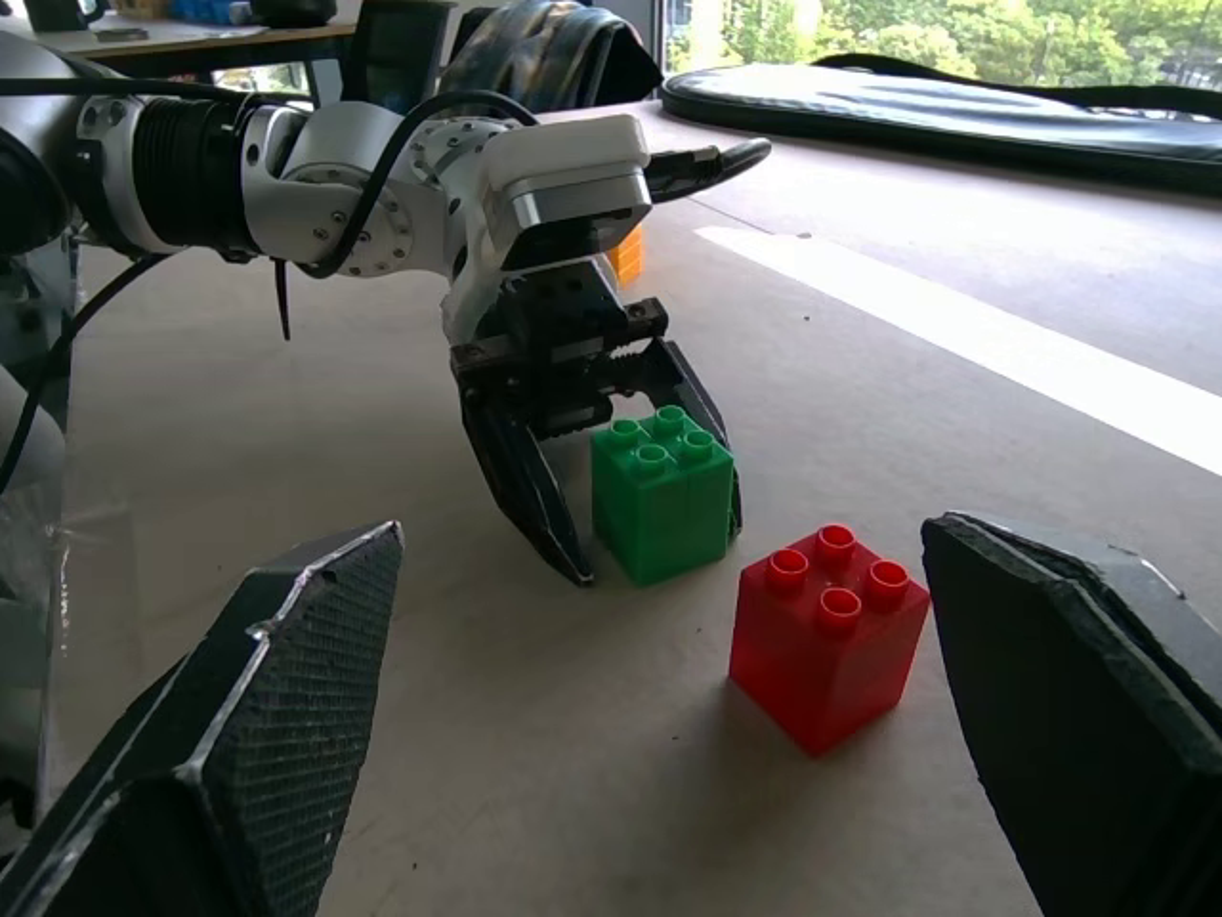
Taking depth into account, the red cube at (829,619) and the green cube at (663,476) are 2.6 inches apart.
The green cube at (663,476) has a depth from the camera of 8.1 inches.
The real-world width of the red cube at (829,619) is close to 1.9 inches.
